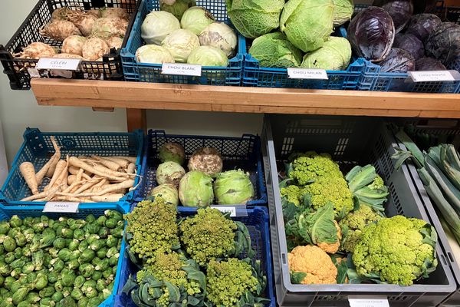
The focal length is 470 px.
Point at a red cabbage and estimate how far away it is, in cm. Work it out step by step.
Pixel: (372, 34)
Edge pixels: (370, 60), (372, 6)
Span in the image = sqrt((372 - 370)^2 + (60 - 6)^2) = 54 px
Real span: about 14.2 cm
Distance from the camera = focal length * real span / span in the image = 470 * 14.2 / 54 = 123.6 cm
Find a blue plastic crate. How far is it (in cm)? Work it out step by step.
Pixel: (286, 82)
Edge pixels: (243, 74), (378, 70)
Span in the image = sqrt((378 - 243)^2 + (74 - 70)^2) = 135 px
Real span: about 35.8 cm
Distance from the camera = focal length * real span / span in the image = 470 * 35.8 / 135 = 124.6 cm
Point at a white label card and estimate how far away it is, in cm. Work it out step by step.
Pixel: (432, 76)
Edge pixels: (409, 74), (453, 76)
Span in the image = sqrt((453 - 409)^2 + (76 - 74)^2) = 44 px
Real span: about 11.4 cm
Distance from the camera = focal length * real span / span in the image = 470 * 11.4 / 44 = 121.8 cm
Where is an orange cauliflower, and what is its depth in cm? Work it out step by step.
Pixel: (311, 265)
Edge pixels: (287, 255), (336, 276)
Span in the image = sqrt((336 - 287)^2 + (276 - 255)^2) = 53 px
Real span: about 14.1 cm
Distance from the camera = focal length * real span / span in the image = 470 * 14.1 / 53 = 125.0 cm
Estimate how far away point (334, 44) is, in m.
1.266
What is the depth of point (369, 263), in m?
1.232
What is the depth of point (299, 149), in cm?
163.1
